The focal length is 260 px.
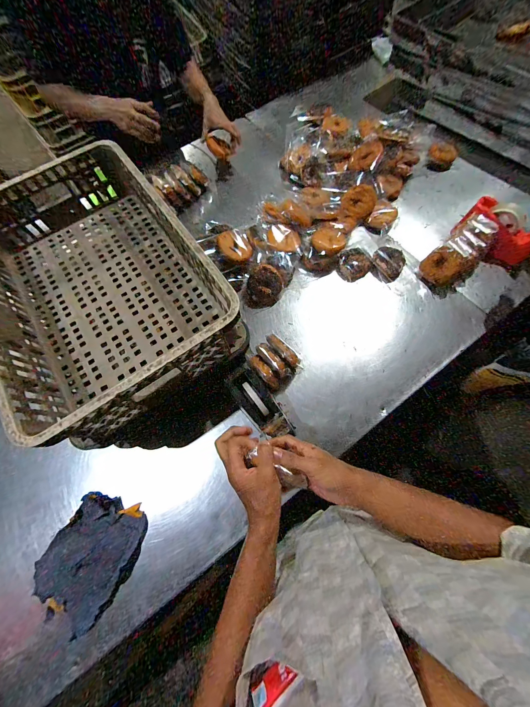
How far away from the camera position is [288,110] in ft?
3.364

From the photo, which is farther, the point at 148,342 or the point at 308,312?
the point at 308,312

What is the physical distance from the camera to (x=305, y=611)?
263 millimetres

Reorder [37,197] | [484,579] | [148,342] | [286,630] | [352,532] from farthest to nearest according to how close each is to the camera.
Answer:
[37,197], [148,342], [352,532], [286,630], [484,579]

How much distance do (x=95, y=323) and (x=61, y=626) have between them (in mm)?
620

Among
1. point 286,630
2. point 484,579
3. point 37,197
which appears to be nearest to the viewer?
point 484,579

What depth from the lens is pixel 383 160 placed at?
32.28 inches

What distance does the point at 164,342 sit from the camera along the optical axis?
1.908ft

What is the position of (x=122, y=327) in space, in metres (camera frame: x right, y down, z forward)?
(-0.328, -0.060, 0.601)

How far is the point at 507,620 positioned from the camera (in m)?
0.181

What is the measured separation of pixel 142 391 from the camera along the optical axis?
474mm

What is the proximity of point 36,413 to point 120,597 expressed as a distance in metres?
0.412

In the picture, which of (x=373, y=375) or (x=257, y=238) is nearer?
(x=373, y=375)

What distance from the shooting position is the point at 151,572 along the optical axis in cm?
54.4

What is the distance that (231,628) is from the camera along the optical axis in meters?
0.316

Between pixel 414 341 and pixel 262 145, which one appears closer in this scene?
pixel 414 341

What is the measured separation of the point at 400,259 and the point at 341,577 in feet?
2.490

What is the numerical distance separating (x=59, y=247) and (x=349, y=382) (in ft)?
2.792

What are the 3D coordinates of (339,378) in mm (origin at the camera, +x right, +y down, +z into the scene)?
(193, 66, 677)

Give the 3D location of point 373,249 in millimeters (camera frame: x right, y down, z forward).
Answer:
(326, -312, 782)

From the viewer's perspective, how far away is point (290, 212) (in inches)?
29.09

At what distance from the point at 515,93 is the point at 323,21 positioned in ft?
2.538

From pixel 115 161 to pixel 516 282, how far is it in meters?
1.155
